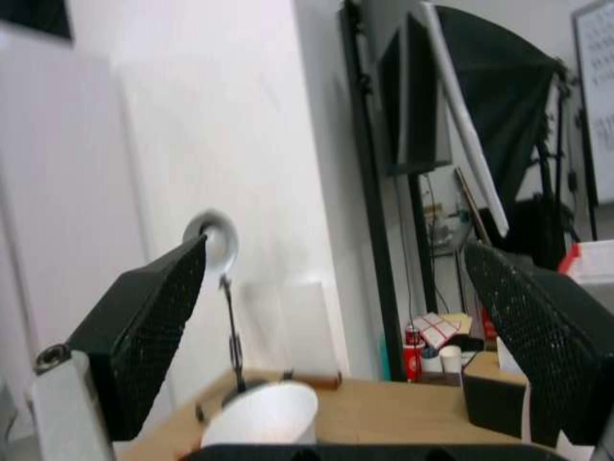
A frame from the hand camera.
- pixel [66, 237] camera distance: 1.038 metres
- pixel [203, 120] camera range: 1.051 metres
- estimated depth of pixel [566, 218]: 1.577 metres
- pixel [195, 90] z-depth: 1.054 metres
- distance from camera to pixel [281, 377]: 0.975 metres
- nearer to lens (pixel [304, 420] / pixel [172, 157]): pixel [304, 420]
